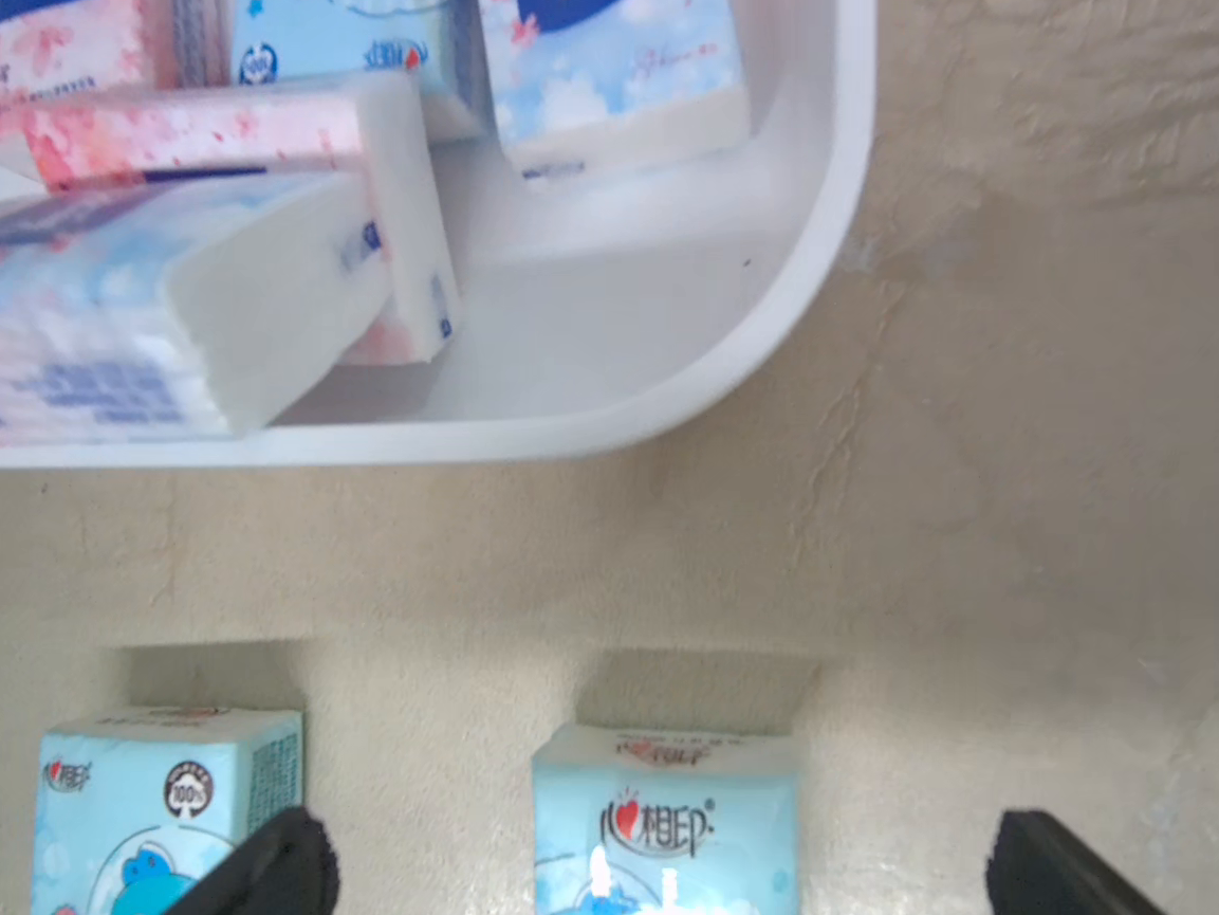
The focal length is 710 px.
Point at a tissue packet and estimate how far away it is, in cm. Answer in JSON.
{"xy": [668, 817], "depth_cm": 13.6}
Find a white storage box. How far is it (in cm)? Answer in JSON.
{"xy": [633, 284], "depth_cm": 17.1}
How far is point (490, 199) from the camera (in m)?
0.178
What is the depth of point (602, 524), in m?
0.171
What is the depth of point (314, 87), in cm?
13.7
